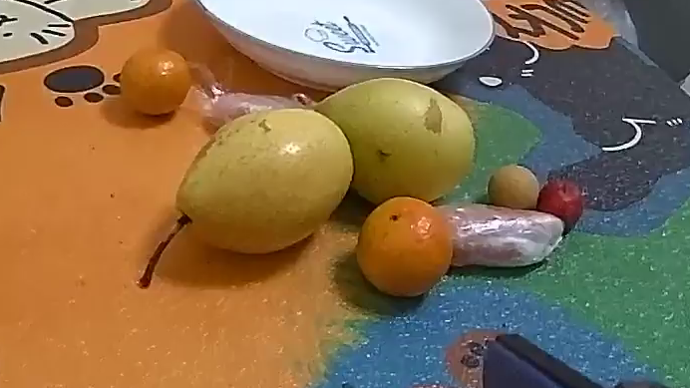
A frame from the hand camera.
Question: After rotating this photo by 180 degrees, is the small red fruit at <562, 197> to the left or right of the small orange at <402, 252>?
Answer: Left

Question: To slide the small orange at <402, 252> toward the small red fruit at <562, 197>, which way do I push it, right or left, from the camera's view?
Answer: Right

